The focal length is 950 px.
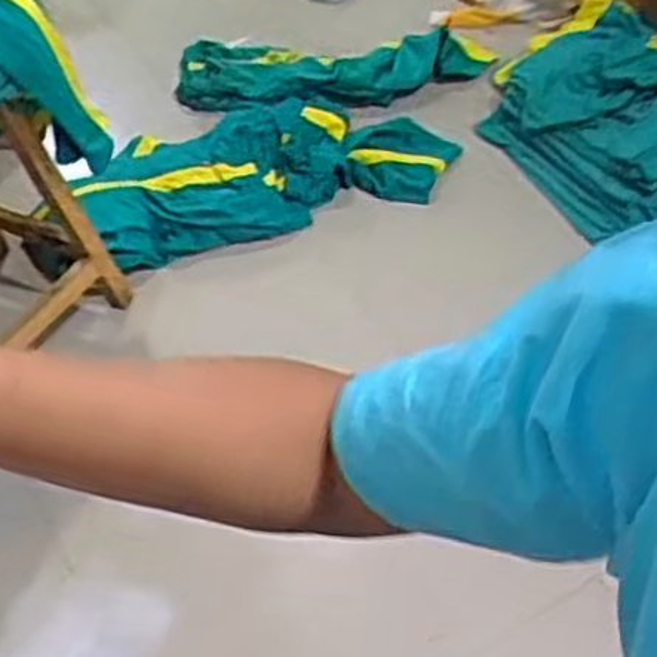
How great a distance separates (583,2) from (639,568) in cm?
187.9

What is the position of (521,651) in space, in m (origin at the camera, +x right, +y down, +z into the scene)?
(0.231, 0.388, 1.121)

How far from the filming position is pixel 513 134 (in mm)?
1777

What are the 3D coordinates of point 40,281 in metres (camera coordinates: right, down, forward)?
(-0.510, -0.083, 1.723)

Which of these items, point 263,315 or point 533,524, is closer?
point 533,524

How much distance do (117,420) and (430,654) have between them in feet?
2.70

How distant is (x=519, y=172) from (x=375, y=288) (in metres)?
0.33

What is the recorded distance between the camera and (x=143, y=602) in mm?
1261

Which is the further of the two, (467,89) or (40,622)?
(467,89)

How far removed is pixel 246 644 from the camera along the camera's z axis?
1228mm

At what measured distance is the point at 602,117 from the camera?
1.68 meters

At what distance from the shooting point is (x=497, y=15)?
209.7cm

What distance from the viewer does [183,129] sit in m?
2.11

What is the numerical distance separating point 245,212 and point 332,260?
0.18 m

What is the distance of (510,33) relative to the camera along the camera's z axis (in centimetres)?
209.3

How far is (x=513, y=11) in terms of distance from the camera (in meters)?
2.09

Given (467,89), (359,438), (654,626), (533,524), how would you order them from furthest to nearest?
1. (467,89)
2. (359,438)
3. (533,524)
4. (654,626)

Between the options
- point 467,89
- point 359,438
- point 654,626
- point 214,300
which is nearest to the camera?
point 654,626

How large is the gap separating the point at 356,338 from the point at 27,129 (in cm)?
70.4

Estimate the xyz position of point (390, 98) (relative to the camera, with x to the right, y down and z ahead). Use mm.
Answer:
(124, -454, 1906)

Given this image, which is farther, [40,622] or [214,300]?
[214,300]

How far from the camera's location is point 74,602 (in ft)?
4.16

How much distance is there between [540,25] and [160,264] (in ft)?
3.32
